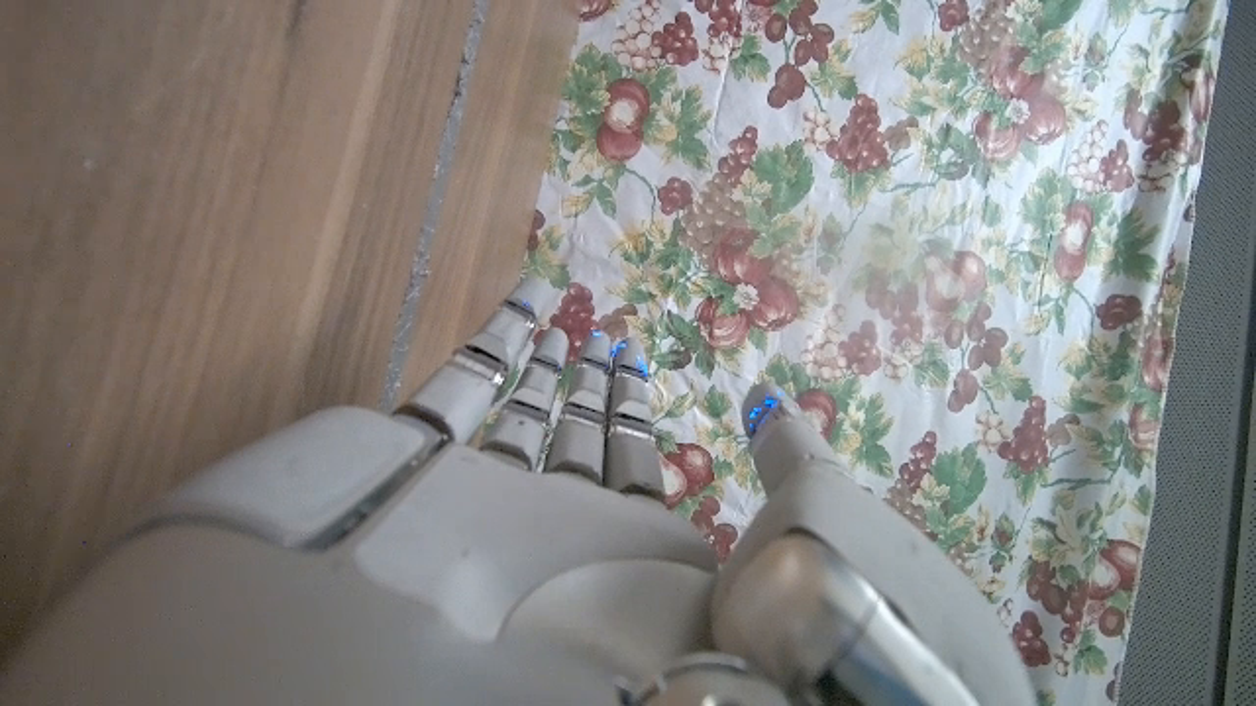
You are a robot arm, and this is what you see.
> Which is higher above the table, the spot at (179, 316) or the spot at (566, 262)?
the spot at (566, 262)
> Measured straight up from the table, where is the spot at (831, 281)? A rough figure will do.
~37 centimeters
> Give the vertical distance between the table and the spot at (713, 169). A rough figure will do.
~20 centimeters
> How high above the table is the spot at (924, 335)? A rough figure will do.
~51 centimeters
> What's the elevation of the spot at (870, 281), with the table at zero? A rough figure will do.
~42 centimeters
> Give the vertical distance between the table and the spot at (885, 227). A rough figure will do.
~43 centimeters
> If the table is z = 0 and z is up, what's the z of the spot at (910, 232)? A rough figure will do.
~46 centimeters
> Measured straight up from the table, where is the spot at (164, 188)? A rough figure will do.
~0 centimeters
